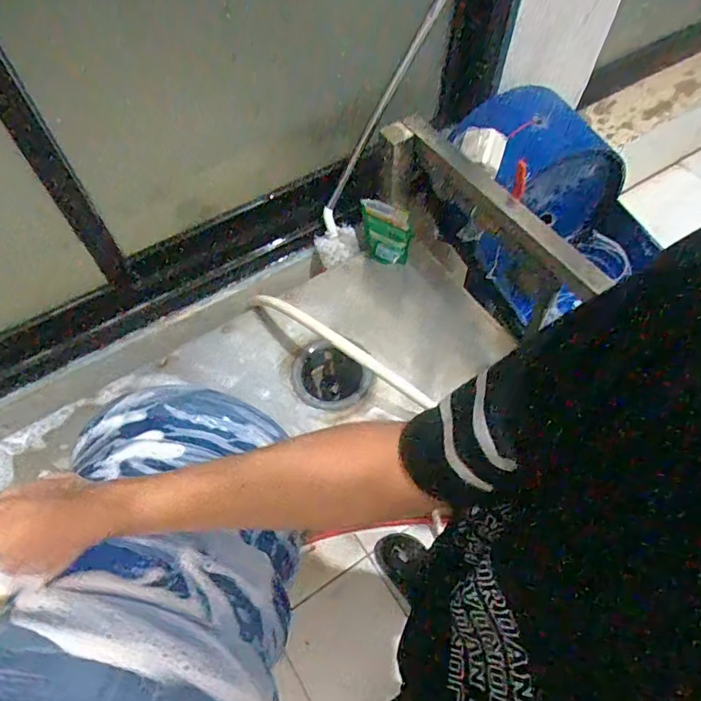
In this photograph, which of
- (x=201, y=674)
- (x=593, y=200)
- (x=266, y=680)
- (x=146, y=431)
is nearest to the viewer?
(x=201, y=674)

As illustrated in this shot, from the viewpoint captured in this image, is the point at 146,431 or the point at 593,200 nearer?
the point at 146,431

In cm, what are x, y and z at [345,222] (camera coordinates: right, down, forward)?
(-1.0, -22.9, 93.1)

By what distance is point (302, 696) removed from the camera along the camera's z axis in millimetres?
1211

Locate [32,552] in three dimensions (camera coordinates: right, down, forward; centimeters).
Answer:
(-21.8, 13.8, 34.8)

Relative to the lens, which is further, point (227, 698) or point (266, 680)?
point (266, 680)

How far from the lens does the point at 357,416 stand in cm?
79.0

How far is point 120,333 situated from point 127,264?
0.384ft

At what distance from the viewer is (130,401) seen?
51.8 cm

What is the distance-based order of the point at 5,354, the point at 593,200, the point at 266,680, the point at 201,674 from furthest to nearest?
the point at 593,200, the point at 5,354, the point at 266,680, the point at 201,674

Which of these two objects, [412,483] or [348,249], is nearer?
[412,483]

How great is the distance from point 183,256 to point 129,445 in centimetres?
50.4

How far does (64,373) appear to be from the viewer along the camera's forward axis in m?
0.850

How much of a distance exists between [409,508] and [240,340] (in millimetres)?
553

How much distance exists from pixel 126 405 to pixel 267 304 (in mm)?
337

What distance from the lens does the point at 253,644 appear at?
40.5cm

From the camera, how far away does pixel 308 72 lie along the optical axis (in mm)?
805

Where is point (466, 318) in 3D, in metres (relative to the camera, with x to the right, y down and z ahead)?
(0.206, -0.056, 0.922)

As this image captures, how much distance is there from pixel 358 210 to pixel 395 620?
1016mm

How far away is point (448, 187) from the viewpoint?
0.813 meters

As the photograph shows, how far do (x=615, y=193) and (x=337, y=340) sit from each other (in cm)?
60.4

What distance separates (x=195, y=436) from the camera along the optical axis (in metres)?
0.497

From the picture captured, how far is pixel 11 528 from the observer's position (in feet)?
1.149
